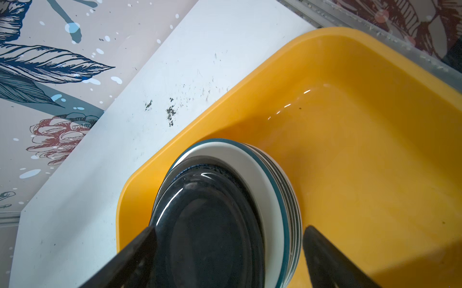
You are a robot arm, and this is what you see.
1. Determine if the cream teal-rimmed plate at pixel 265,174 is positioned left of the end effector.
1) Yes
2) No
2
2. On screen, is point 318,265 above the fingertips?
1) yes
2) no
2
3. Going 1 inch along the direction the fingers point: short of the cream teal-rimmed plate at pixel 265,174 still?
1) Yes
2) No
1
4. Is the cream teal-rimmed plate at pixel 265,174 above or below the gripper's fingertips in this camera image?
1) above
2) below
1
